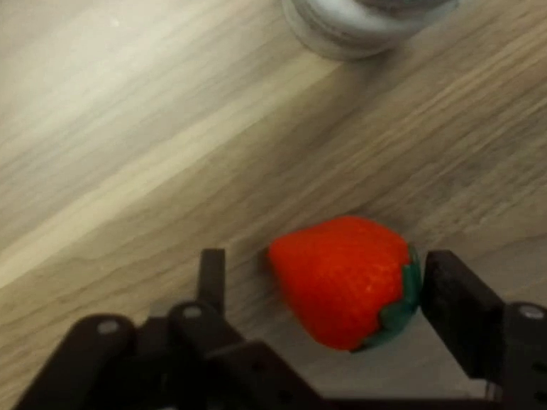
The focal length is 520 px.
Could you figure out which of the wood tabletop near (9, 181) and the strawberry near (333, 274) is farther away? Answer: wood tabletop
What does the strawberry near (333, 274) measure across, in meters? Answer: 0.043
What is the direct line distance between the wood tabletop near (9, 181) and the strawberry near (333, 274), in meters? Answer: 0.124
